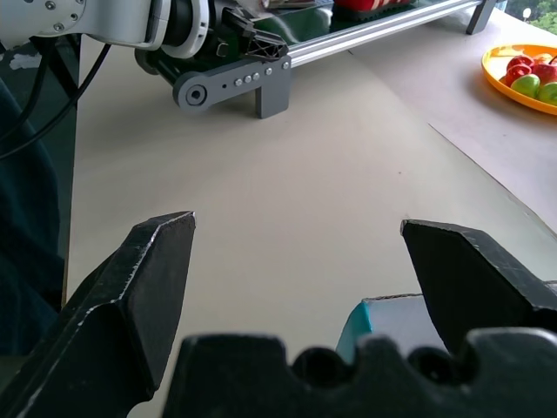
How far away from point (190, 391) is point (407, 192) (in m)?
0.31

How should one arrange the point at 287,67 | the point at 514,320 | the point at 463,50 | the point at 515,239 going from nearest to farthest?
1. the point at 514,320
2. the point at 515,239
3. the point at 287,67
4. the point at 463,50

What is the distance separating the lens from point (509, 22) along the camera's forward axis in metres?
0.62

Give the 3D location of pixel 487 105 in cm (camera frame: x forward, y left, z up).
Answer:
(44.2, -27.4, 13.3)

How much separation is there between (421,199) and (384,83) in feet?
0.73

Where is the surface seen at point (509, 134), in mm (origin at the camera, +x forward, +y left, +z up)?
(400, -274, 86)

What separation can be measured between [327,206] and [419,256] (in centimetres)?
20.7

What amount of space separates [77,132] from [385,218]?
0.32 m

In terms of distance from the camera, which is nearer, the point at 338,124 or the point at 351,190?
the point at 351,190

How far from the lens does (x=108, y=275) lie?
62mm

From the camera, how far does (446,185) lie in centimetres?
33.2

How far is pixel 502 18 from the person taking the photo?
0.63m

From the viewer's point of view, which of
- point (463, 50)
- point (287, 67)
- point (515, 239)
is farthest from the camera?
point (463, 50)

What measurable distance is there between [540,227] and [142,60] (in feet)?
1.37

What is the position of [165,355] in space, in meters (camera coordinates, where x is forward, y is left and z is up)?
(0.074, 0.024, -0.032)

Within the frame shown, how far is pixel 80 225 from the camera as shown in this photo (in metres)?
0.28

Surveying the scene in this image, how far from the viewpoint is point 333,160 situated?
1.141 feet

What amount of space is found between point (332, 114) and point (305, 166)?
105 mm

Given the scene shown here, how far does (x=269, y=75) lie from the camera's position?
1.215ft

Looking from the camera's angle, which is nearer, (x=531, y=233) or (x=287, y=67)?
(x=531, y=233)

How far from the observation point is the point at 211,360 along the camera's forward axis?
4.6cm

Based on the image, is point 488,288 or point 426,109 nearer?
point 488,288

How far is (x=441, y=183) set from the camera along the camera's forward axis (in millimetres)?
334
